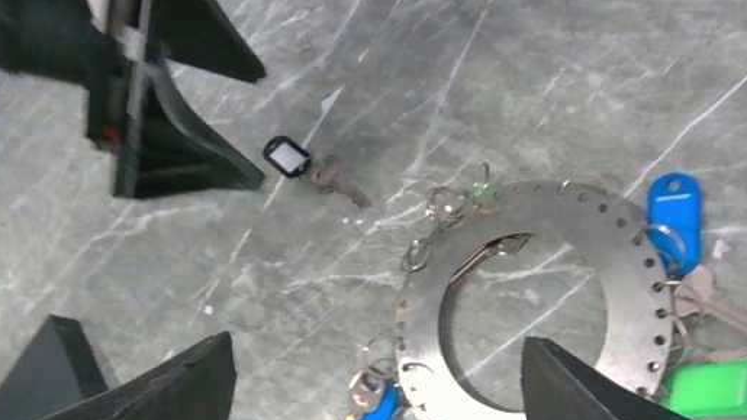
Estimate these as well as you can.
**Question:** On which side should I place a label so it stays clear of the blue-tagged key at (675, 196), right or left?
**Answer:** left

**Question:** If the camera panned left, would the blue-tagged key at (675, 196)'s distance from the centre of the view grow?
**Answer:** yes

